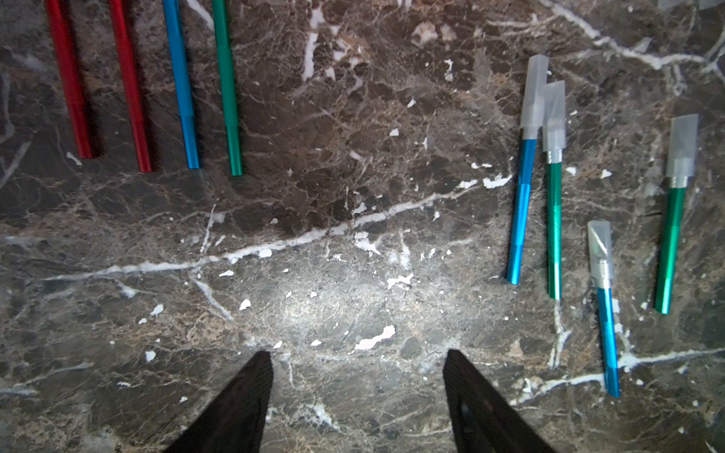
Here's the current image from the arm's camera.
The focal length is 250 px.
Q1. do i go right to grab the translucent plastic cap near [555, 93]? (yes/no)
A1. yes

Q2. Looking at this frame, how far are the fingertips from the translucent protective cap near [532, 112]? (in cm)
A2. 17.5 centimetres

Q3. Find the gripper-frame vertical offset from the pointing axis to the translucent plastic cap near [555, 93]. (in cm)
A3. up: 8.2 centimetres

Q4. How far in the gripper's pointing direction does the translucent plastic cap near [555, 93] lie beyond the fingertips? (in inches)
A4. 4.6 inches

